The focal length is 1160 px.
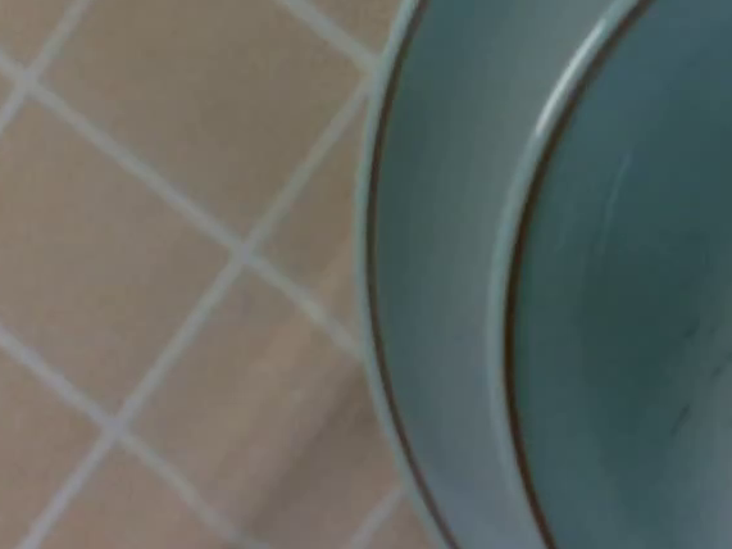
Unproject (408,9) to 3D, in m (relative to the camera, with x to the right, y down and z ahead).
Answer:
(0.006, -0.041, 0.178)

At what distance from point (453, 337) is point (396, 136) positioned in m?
0.034

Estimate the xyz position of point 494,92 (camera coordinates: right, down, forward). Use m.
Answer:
(0.020, -0.029, 0.182)

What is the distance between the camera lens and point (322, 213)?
0.205 meters

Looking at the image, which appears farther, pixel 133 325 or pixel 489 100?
pixel 133 325

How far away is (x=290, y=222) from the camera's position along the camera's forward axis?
0.207 metres

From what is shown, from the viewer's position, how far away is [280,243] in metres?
0.207

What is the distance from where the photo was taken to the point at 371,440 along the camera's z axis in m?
0.208

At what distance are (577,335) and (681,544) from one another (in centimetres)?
4.0

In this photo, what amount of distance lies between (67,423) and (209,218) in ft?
0.152

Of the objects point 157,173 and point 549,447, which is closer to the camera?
point 549,447

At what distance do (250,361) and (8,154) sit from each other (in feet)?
0.185

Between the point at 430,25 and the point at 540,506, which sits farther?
the point at 430,25

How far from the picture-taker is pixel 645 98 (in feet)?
0.523

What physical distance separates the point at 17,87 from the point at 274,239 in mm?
53

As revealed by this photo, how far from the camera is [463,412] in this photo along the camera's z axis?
189 mm

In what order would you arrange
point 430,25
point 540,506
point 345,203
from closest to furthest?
point 540,506 → point 430,25 → point 345,203

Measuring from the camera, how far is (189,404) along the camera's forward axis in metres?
0.216

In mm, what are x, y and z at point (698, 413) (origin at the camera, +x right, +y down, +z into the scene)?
(52, 22, 178)

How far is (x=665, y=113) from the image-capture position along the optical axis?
162 mm

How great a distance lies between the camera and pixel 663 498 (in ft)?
0.584

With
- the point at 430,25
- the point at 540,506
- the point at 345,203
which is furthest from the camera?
the point at 345,203

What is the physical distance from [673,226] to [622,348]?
0.066 feet
